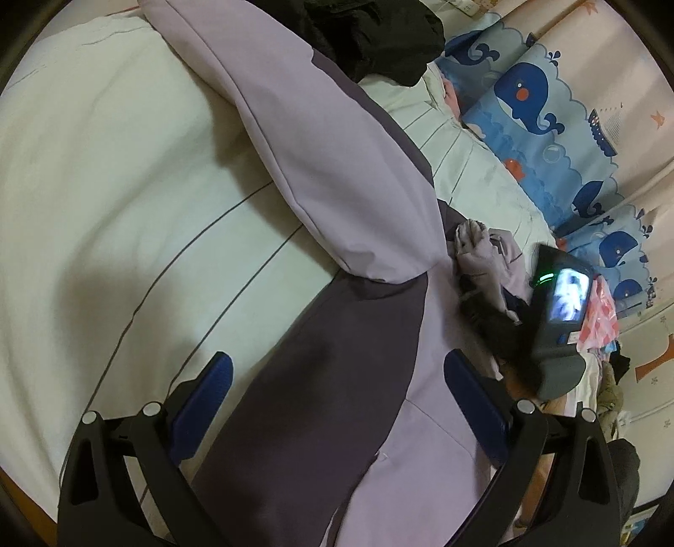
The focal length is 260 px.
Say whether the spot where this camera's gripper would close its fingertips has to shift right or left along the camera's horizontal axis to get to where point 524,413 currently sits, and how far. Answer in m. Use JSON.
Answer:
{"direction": "right", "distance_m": 0.058}

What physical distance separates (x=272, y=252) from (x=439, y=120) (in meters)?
0.658

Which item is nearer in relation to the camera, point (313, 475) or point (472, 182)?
point (313, 475)

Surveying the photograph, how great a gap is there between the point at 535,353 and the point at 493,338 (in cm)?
3.8

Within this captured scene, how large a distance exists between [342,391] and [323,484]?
6.8cm

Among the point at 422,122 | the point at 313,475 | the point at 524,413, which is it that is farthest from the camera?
the point at 422,122

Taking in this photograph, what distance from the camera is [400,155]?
8.20 inches

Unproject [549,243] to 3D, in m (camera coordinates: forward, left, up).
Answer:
(0.663, -0.724, 0.121)

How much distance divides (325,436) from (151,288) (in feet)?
0.488

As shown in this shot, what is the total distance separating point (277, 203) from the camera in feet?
0.733

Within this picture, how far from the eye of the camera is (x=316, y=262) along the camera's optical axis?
21.8 cm

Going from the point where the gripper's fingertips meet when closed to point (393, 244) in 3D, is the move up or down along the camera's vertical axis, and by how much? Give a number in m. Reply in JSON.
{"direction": "up", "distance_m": 0.063}

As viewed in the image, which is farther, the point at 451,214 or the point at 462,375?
the point at 451,214

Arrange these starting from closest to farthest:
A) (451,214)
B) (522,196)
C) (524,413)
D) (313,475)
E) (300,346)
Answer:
(524,413) → (313,475) → (300,346) → (451,214) → (522,196)

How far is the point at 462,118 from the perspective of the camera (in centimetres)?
70.8

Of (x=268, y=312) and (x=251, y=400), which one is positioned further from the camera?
(x=268, y=312)

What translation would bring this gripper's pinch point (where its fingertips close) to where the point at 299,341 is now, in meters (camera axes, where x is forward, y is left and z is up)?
(0.046, 0.028, -0.009)

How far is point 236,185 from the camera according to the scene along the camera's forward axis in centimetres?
20.9

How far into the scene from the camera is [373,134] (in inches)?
7.44

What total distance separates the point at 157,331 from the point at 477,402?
17.3 centimetres

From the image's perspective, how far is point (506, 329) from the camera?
0.166m

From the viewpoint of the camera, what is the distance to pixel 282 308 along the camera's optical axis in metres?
0.185

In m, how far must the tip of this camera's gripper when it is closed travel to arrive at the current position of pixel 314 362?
0.048

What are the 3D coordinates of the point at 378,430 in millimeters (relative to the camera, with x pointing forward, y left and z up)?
(160, -28, -108)

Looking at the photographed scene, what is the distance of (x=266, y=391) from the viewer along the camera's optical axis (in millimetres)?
149

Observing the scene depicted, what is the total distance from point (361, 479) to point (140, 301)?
18.9cm

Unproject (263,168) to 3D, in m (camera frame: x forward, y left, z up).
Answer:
(0.232, 0.075, 0.109)
